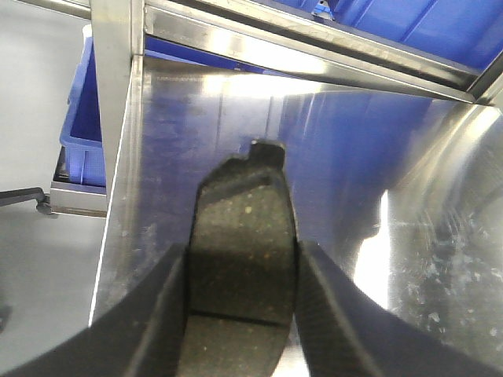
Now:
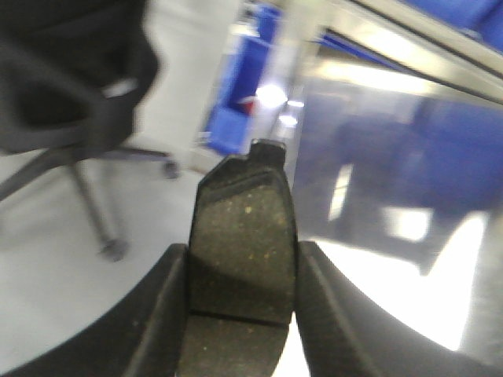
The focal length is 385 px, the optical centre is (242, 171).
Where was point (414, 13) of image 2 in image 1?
[252, 2]
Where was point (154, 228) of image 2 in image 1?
[38, 280]
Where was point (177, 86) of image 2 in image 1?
[38, 101]
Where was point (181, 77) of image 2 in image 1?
[41, 90]
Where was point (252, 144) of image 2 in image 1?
moved
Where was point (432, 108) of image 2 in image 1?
[290, 115]
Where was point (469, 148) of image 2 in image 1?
[336, 157]
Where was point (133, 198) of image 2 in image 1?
[4, 251]
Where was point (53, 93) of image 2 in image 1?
out of view
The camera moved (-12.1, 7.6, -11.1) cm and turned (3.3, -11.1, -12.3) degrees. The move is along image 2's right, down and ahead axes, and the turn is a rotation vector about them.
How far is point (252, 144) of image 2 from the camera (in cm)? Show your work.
In image 1: it moved, so can't triangulate
Depth by eye ≈ 11.6 cm
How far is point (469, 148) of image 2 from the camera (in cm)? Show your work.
In image 1: (336, 157)
Lens distortion: small
Without the rotation = (336, 157) rotated by (-3.3, 11.1, 12.3) degrees = (418, 209)
Disparity in y = 209 − 148 = 61 px
Pixels from centre = 209 − 171 = 38 px
Depth = (focal length × move down − pixels from centre × move ahead) / disparity = (385 × 7.6 − 38 × (-11.1)) / 61 = (2926 − (-421.8)) / 61 = 3347.8 / 61 = 54.9 cm
